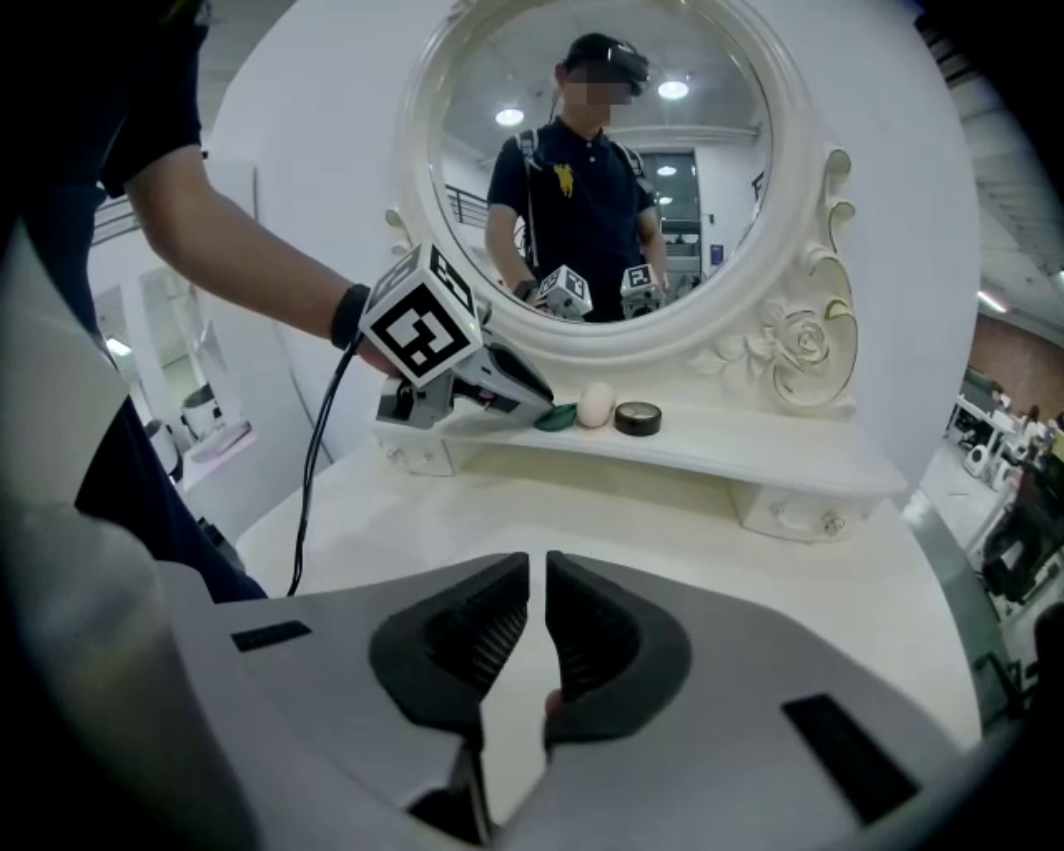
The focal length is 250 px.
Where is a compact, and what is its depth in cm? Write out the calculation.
Position in the image: (635, 421)
Opposite edges: (614, 418), (660, 418)
Size in the image = 660 - 614 = 46 px
Real size ≈ 4.7 cm
Depth = focal length · real size / size in the image = 250 · 4.7 / 46 = 25.5 cm
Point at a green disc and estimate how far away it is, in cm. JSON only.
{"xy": [561, 418], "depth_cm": 27.4}
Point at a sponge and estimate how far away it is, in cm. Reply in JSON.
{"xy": [597, 404], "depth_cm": 25.7}
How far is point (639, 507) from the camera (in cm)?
27.8
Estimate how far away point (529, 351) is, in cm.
32.6
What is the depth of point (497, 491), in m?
0.332
